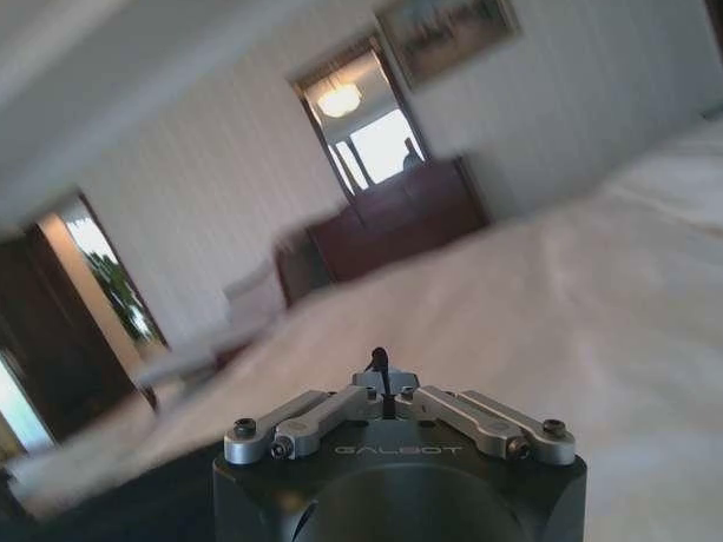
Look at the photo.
Q: Could you estimate how far the spot at pixel (370, 131) is from the camera?
Options: 174 centimetres | 332 centimetres
A: 332 centimetres
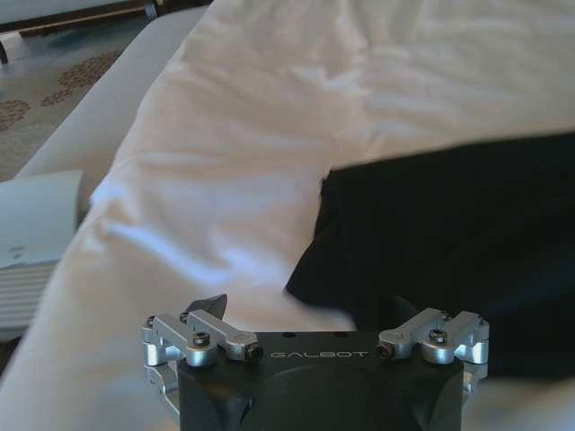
Q: Could you estimate how far the spot at pixel (75, 375) is from the camera?
Options: 19 centimetres | 11 centimetres | 6 centimetres
A: 19 centimetres
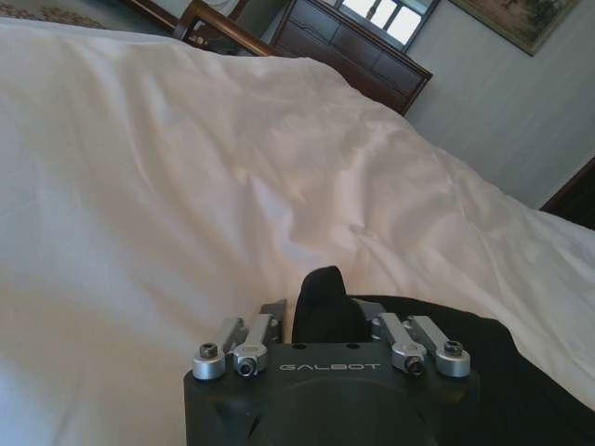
Q: Could you estimate how far the spot at pixel (318, 154) is from the camera?
Options: 28 centimetres | 45 centimetres
A: 45 centimetres
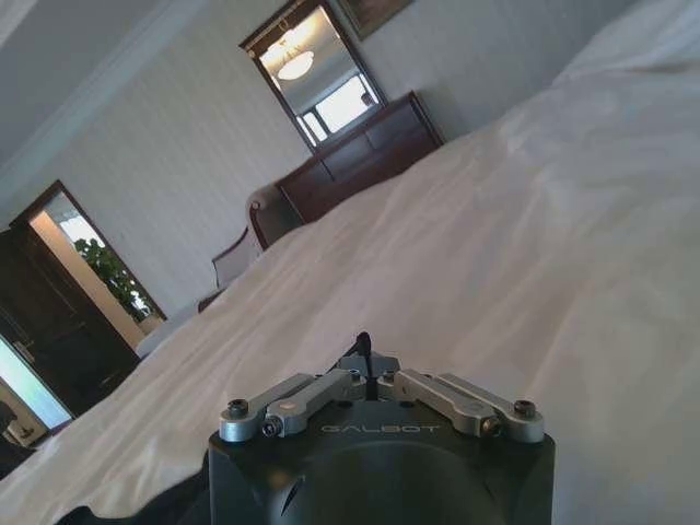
Q: Could you estimate how far the spot at pixel (301, 46) is from the camera?
Options: 463 centimetres | 308 centimetres
A: 308 centimetres
